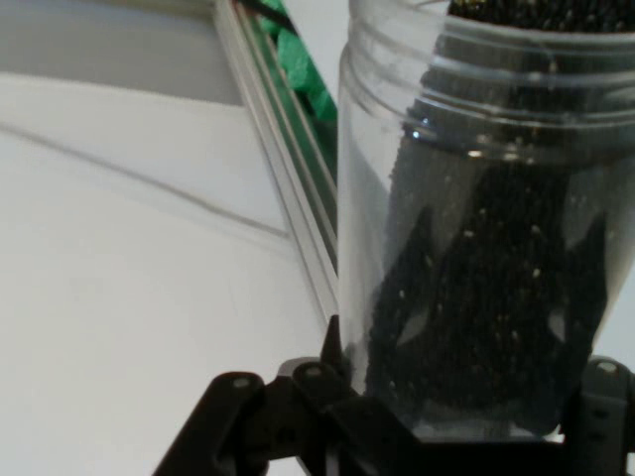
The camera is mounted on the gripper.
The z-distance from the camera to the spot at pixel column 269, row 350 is 0.635 meters.
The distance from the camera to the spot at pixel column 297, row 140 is 0.787 meters.
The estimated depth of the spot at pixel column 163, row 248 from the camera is 0.678 meters.
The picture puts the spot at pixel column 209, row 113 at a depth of 0.867 meters.
